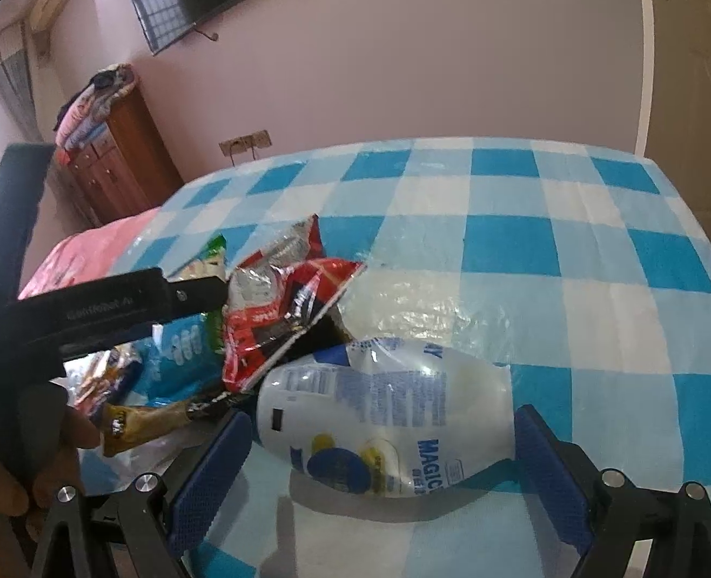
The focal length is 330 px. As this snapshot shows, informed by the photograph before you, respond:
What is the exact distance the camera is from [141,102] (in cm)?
147.4

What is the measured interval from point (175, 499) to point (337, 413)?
0.058 metres

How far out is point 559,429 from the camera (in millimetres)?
105

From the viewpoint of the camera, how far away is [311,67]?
3.808ft

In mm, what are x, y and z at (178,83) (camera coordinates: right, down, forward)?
(-979, -1127, 1361)

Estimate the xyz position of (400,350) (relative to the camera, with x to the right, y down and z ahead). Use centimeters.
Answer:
(1.5, 2.1, 11.4)

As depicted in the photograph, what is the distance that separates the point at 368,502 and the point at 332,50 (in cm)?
142.0

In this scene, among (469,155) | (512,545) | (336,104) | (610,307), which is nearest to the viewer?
(512,545)

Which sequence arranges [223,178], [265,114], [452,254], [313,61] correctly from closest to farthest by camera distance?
[452,254], [223,178], [313,61], [265,114]

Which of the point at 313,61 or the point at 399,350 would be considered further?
the point at 313,61

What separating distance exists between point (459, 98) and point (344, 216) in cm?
112.5

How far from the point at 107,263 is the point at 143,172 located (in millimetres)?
1375

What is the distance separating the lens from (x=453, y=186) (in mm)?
241

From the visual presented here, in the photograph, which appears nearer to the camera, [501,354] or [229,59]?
[501,354]

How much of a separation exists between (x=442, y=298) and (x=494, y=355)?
43mm

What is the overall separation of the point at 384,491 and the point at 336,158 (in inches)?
12.40

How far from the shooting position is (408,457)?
0.305ft

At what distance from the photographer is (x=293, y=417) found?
0.342 feet

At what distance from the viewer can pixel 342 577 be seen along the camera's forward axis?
89 millimetres

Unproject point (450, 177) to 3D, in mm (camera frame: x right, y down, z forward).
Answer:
(75, -91, 250)

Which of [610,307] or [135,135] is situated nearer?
[610,307]

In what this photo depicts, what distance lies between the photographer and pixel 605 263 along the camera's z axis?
0.503 feet

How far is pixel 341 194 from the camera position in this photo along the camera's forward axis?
0.273 m
